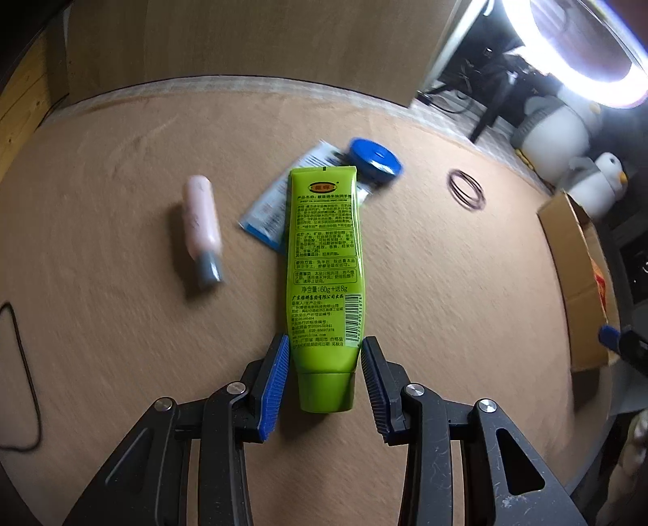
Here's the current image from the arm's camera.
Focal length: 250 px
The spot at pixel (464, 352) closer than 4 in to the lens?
No.
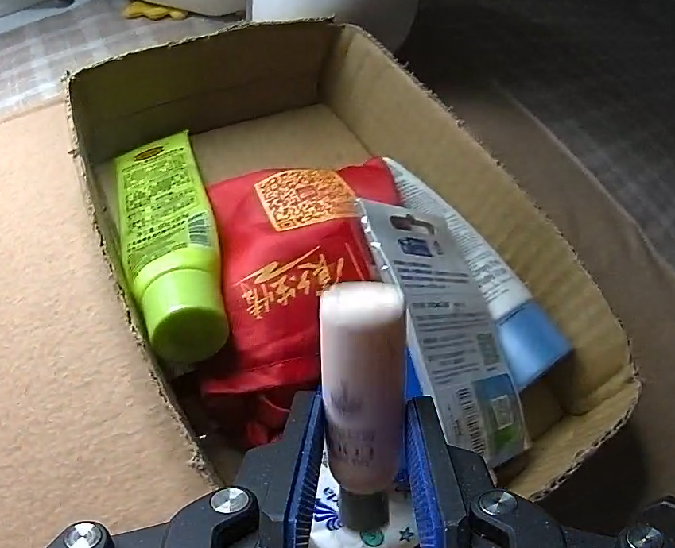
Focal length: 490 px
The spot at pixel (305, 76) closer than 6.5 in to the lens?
No.
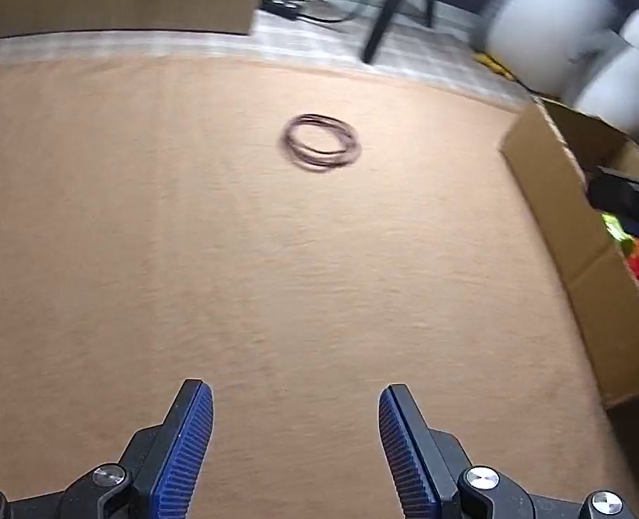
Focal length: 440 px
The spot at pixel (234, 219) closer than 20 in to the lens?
Yes.
